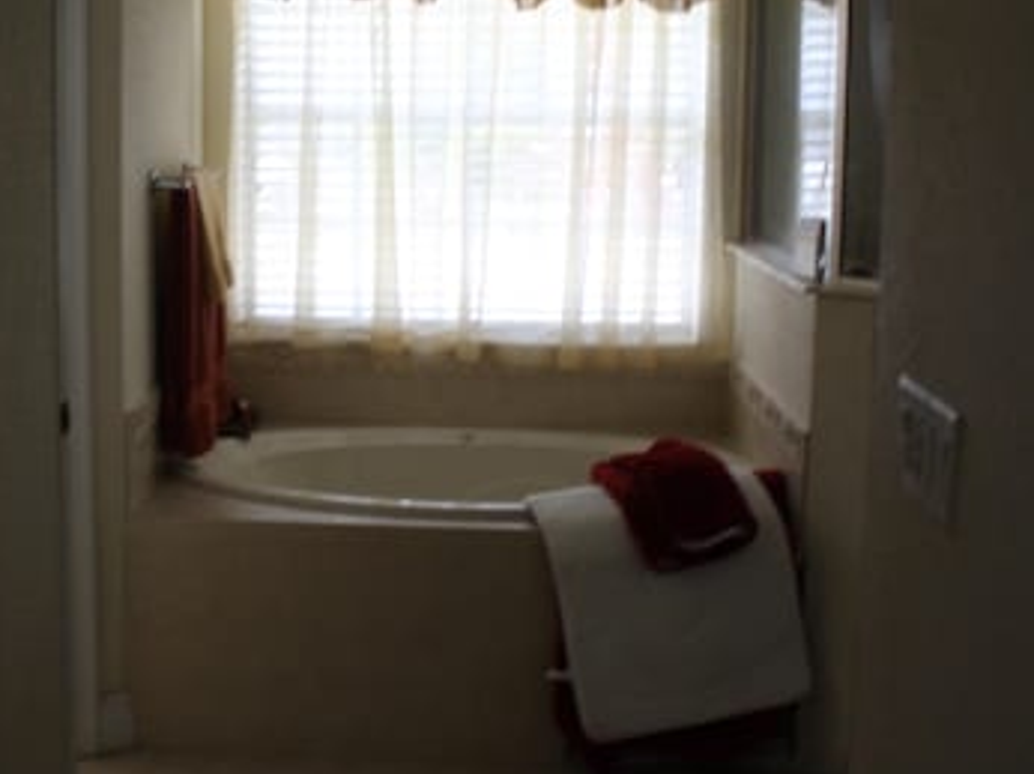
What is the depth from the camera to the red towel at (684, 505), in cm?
328.1
